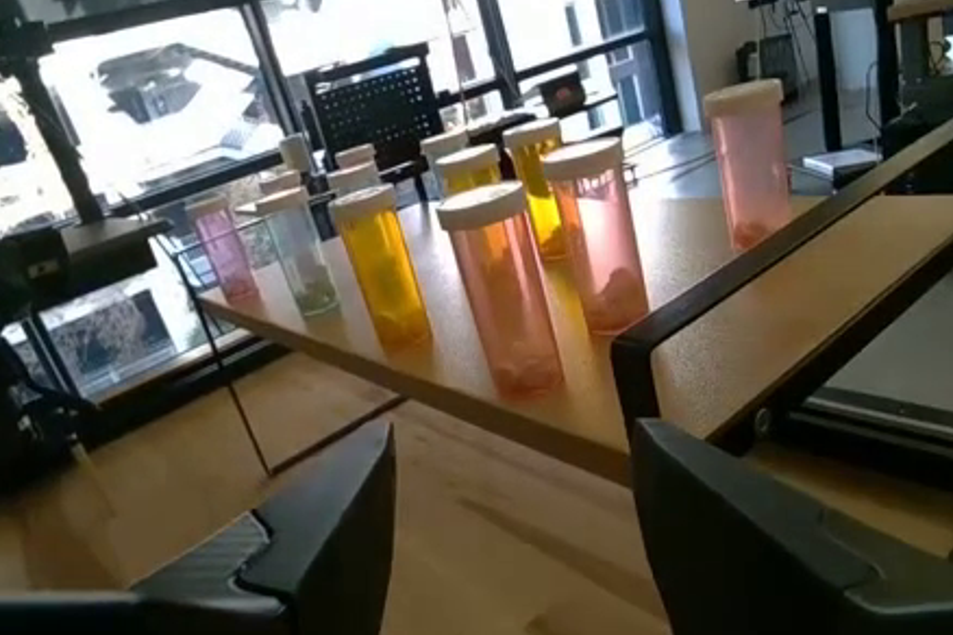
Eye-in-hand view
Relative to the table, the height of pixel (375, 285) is 1.0 in.
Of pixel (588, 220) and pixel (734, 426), pixel (588, 220) is higher.
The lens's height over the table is 3.7 in.
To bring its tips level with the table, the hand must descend 1.5 in.
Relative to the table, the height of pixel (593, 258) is 1.0 in.
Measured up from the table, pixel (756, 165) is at 1.4 in.
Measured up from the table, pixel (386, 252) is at 1.5 in.
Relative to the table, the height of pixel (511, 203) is 2.2 in.
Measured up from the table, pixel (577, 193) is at 1.9 in.
